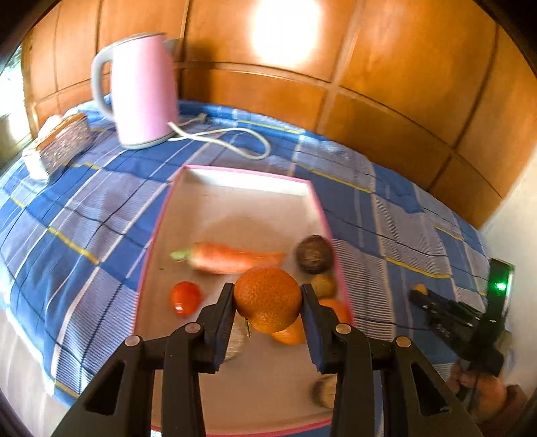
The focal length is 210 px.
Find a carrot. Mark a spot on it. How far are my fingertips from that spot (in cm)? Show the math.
Where the fingertips would meet: at (266, 287), depth ~ 13.1 cm
Carrot: at (228, 261), depth ~ 18.9 cm
Ahead = object depth - fingertip depth = 18.9 - 13.1 = 5.8 cm
Right of the fingertips ~ -3.6 cm
Down from the fingertips ~ -0.9 cm
Total distance = sqrt(ahead**2 + right**2 + down**2) = sqrt(5.8**2 + (-3.6)**2 + (-0.9)**2) = 6.9 cm
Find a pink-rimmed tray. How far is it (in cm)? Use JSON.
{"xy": [242, 175], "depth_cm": 28.2}
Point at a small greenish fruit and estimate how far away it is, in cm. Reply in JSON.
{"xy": [323, 285], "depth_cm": 19.7}
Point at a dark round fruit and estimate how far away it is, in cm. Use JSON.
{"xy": [315, 253], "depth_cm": 21.2}
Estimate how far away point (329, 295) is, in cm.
19.9
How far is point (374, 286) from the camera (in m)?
0.237
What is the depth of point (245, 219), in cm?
26.0
